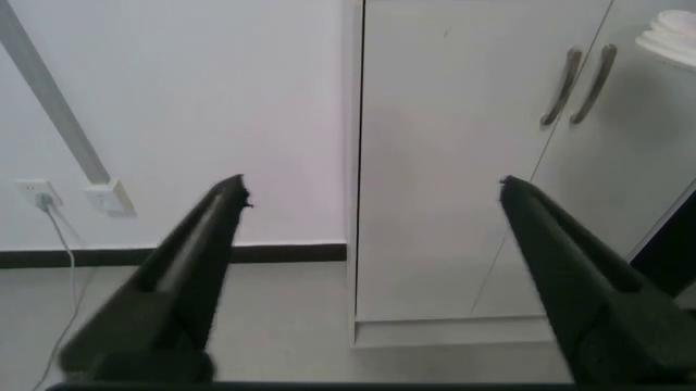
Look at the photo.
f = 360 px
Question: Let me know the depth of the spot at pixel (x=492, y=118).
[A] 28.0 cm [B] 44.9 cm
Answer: B

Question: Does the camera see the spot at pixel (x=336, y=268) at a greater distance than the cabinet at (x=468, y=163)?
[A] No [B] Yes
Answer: B

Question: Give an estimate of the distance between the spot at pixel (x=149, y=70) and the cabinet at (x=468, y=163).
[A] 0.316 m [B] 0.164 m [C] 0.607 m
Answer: C

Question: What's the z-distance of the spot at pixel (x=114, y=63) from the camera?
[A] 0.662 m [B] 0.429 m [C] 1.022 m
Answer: A

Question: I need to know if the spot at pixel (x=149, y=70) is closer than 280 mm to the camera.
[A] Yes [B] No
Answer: B

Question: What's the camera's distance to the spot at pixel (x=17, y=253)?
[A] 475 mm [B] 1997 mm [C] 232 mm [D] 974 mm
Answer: D

